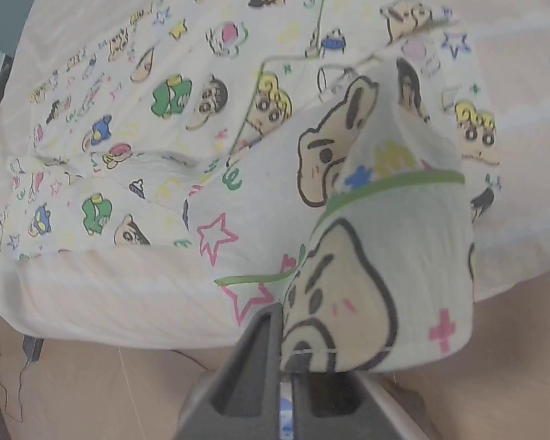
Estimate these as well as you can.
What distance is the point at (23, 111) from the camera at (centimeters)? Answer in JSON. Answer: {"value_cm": 40.7}
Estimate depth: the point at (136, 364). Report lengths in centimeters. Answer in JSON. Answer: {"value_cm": 82.2}
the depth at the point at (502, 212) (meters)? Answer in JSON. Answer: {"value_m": 0.165}
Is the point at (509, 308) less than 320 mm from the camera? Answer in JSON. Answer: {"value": false}
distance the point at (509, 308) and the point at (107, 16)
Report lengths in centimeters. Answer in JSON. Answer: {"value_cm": 92.1}
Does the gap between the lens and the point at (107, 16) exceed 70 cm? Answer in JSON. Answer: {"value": false}
